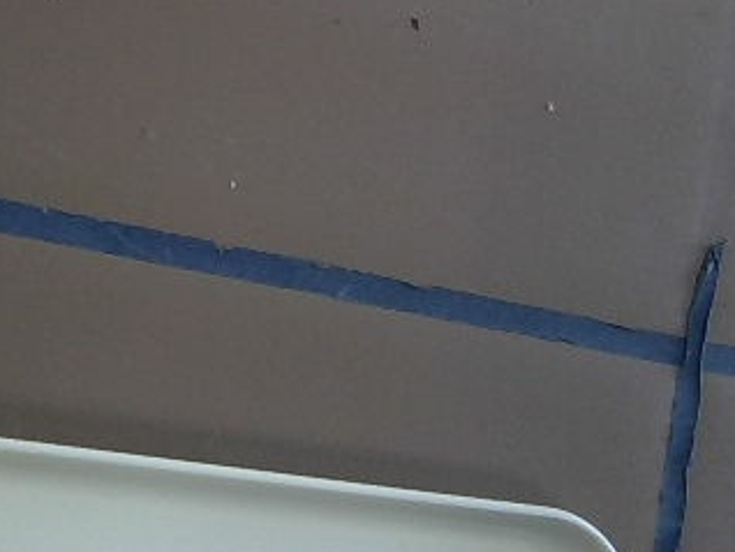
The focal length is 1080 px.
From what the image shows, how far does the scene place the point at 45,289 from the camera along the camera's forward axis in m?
0.309

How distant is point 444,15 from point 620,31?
0.210ft

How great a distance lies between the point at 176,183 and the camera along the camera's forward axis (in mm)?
322

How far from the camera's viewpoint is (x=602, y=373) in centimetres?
37.0

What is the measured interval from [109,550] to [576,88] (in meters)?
0.211

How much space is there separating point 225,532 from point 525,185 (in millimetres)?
147

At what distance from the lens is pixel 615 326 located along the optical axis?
1.220 ft

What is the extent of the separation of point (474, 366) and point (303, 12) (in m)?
0.126

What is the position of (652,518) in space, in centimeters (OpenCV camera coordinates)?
(9.3, 8.0, 37.5)

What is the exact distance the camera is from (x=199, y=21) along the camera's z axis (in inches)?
12.80

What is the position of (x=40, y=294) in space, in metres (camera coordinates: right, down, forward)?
(-0.096, 0.006, 0.309)

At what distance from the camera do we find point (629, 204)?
1.226ft

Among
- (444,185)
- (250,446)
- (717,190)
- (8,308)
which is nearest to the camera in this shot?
(8,308)

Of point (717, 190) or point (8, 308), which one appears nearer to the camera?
point (8, 308)

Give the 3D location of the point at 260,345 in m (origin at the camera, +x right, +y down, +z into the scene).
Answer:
(-0.033, 0.021, 0.331)

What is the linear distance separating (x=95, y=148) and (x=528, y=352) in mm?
154

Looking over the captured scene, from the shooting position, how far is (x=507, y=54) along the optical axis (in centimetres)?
35.9

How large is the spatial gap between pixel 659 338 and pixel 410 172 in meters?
0.104

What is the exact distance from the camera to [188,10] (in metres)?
0.324

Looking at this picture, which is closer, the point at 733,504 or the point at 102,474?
the point at 102,474

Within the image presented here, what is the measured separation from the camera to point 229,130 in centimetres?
32.8

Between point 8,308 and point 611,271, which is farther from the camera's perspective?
point 611,271

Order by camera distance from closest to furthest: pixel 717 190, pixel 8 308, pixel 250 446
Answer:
1. pixel 8 308
2. pixel 250 446
3. pixel 717 190
